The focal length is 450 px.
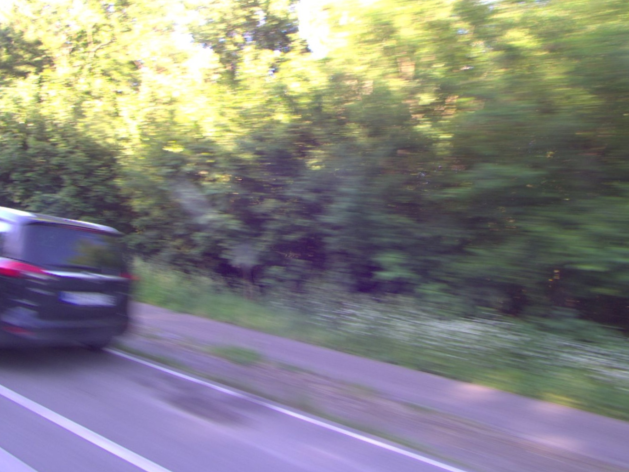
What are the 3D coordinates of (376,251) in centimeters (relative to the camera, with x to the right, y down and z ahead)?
(135, 34, 996)

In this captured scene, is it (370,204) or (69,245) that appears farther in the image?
(370,204)

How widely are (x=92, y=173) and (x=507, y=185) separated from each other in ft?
46.9

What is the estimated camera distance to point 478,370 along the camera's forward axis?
7.69 metres

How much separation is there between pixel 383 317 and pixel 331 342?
3.90ft

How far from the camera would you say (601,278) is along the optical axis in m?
8.26

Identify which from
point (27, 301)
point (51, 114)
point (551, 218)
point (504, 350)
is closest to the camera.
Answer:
point (27, 301)

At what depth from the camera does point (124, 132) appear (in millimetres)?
16352

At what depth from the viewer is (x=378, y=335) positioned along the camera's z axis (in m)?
8.78

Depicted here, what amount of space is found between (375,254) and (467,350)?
2.94 metres

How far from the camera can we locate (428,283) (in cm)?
988

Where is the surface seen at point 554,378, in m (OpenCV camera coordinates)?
(3.70, 2.11, 7.02)

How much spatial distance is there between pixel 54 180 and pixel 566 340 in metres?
18.4

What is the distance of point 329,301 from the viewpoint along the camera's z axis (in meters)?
11.0

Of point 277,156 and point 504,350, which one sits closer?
point 504,350

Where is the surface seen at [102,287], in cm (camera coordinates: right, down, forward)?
(-240, 56, 503)

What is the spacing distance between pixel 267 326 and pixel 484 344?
4.40m

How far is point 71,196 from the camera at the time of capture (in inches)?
634

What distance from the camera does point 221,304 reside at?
37.2 ft

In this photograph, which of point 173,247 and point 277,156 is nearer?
point 277,156

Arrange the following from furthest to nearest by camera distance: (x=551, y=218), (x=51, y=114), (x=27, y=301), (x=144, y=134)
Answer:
1. (x=51, y=114)
2. (x=144, y=134)
3. (x=551, y=218)
4. (x=27, y=301)

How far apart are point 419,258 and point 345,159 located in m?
2.62

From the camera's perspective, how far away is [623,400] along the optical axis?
6.94m
